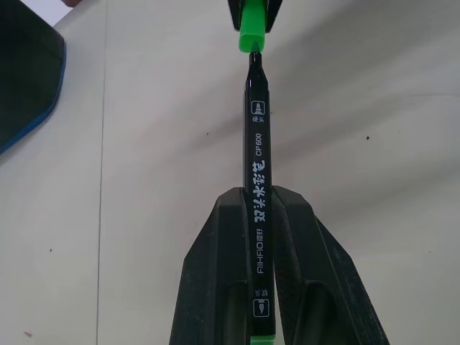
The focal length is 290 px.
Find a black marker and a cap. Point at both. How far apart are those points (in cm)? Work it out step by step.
Black marker: pixel (256, 159), depth ≈ 9.6 cm
Cap: pixel (251, 29), depth ≈ 11.1 cm
Difference across the image ≈ 5.2 cm
Depth difference = 11.1 − 9.6 = 1.5 cm
Total distance = √(difference across the image² + depth difference²) = √(5.2² + 1.5²) = 5.4 cm
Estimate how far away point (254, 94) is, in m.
0.104
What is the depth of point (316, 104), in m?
0.181
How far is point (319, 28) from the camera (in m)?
0.201
